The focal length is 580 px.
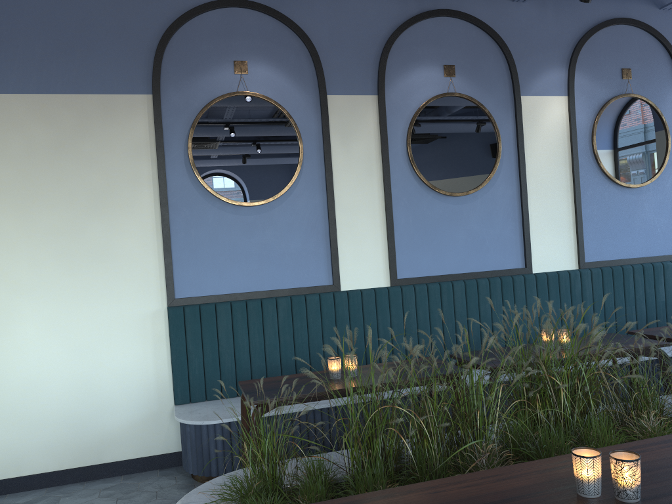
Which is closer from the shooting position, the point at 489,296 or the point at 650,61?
the point at 489,296

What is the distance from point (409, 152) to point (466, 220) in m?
0.75

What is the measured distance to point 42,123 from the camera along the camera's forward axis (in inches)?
157

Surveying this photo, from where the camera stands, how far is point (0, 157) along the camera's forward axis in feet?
12.8

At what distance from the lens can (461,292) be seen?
15.6 feet

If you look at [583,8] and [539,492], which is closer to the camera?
[539,492]

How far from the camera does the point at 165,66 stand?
420cm

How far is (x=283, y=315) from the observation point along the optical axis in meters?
4.34

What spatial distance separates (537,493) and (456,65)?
390cm

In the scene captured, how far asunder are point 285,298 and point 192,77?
5.78 ft

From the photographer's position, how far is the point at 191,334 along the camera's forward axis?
4162 mm

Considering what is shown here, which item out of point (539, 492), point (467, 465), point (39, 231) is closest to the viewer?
point (539, 492)

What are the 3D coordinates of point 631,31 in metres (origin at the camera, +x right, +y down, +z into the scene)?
(2.70, -2.01, 5.32)

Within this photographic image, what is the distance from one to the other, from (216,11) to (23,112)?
153 centimetres

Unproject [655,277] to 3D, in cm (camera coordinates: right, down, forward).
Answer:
(289, 23, 528)

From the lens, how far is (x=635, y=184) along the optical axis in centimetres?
531

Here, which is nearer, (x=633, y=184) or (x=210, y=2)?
(x=210, y=2)

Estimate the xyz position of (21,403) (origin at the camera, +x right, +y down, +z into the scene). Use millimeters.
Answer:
(-2121, 1026, 3930)

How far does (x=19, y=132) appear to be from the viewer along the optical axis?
12.9 ft

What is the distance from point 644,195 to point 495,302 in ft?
6.09

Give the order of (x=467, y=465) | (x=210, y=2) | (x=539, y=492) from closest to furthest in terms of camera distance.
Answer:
(x=539, y=492), (x=467, y=465), (x=210, y=2)

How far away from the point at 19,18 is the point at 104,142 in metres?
0.97

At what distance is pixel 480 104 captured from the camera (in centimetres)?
486
